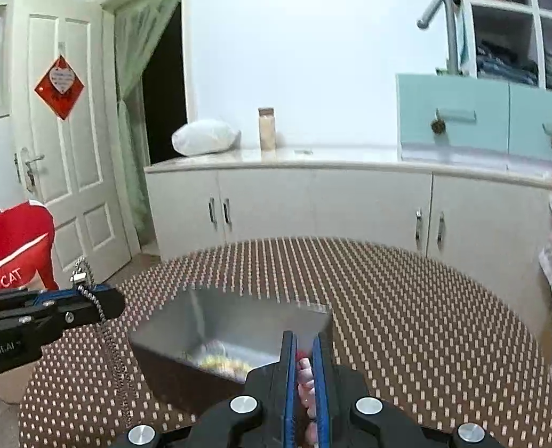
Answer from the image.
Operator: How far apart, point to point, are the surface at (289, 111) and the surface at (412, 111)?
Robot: They're about 67cm apart.
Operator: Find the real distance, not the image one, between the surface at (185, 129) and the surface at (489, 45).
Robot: They're about 136cm apart.
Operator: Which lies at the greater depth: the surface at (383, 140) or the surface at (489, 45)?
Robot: The surface at (383, 140), by depth.
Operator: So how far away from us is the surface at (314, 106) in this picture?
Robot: That's 142cm.
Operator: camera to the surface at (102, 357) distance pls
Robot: The camera is 30cm from the surface at (102, 357).
